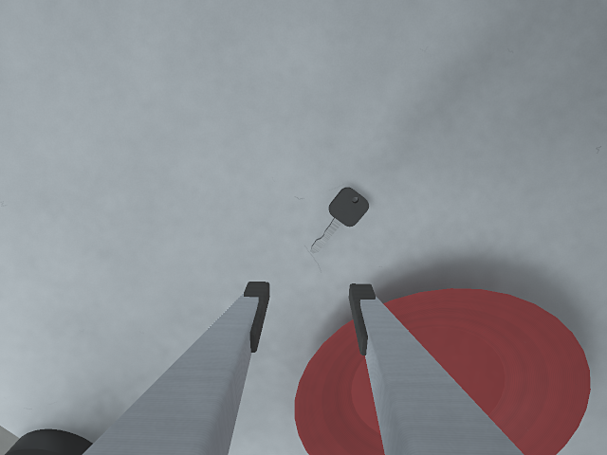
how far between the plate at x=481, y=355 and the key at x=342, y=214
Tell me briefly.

I get 6.1 inches.

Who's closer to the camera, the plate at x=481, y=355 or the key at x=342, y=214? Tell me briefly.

The closer one is the key.

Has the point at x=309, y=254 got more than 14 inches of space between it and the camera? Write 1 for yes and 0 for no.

0

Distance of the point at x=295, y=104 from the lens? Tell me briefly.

Its depth is about 6.8 inches.

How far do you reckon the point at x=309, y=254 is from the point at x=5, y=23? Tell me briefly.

Looks like 8.5 inches.

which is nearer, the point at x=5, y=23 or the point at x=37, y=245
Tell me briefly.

The point at x=5, y=23 is closer to the camera.

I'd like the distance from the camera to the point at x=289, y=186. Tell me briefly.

The point at x=289, y=186 sits about 7.4 inches away.

